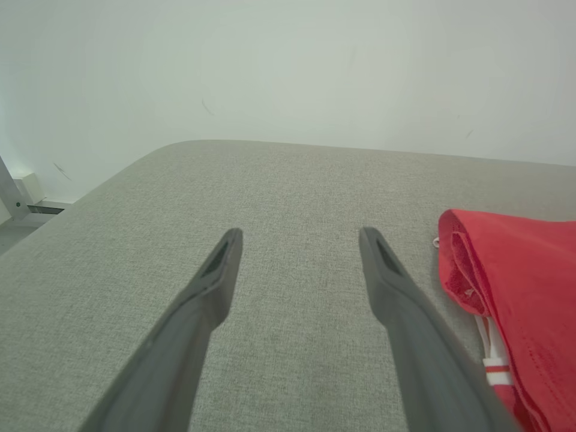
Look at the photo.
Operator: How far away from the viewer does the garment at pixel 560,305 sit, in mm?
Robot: 177 mm.
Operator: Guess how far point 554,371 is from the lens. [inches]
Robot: 6.1 in.
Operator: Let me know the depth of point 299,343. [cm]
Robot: 19.5 cm.
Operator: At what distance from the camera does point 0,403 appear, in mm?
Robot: 169 mm.
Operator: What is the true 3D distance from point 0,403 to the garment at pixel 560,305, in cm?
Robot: 36.3 cm.
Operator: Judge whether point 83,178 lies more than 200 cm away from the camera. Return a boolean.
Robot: False
